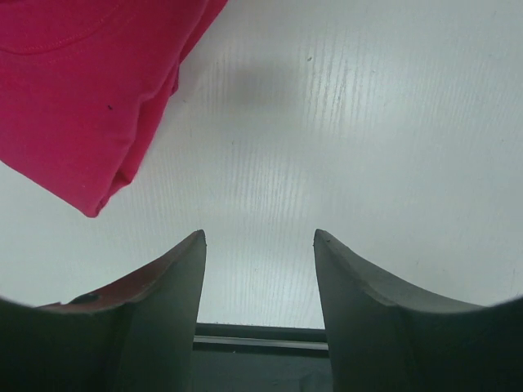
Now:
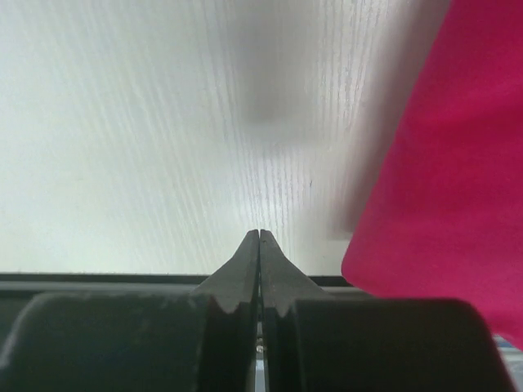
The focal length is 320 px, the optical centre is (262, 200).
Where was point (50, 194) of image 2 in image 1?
[245, 258]
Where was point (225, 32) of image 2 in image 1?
[395, 179]
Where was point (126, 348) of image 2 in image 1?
on the gripper
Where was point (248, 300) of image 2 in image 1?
on the gripper
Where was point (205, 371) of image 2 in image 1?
on the gripper
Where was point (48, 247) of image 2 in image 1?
[217, 297]
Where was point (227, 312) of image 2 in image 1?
on the gripper
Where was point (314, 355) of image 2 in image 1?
on the gripper
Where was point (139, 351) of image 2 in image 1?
on the gripper
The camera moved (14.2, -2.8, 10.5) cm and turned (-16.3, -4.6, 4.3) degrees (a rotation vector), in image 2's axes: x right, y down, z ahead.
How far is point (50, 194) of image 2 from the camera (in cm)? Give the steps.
Same point in image 1: (245, 258)
Lens distortion: small
Without the rotation = (245, 258) rotated by (16.3, 4.6, -4.3) degrees = (272, 166)
Disparity in x = 272 - 50 = 222 px
Pixels from centre = 272 - 262 = 10 px
Depth = (focal length · move right - pixels from centre · move ahead) / disparity = (320 · 14.2 - 10 · 10.5) / 222 = (4544 - 105) / 222 = 4439 / 222 = 20.0 cm
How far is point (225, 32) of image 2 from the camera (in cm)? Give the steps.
Same point in image 1: (395, 179)
Lens distortion: small
Without the rotation = (395, 179) rotated by (16.3, 4.6, -4.3) degrees = (431, 68)
Disparity in x = 431 - 225 = 206 px
Pixels from centre = 431 - 262 = 169 px
Depth = (focal length · move right - pixels from centre · move ahead) / disparity = (320 · 14.2 - 169 · 10.5) / 206 = (4544 - 1774.5) / 206 = 2769.5 / 206 = 13.4 cm
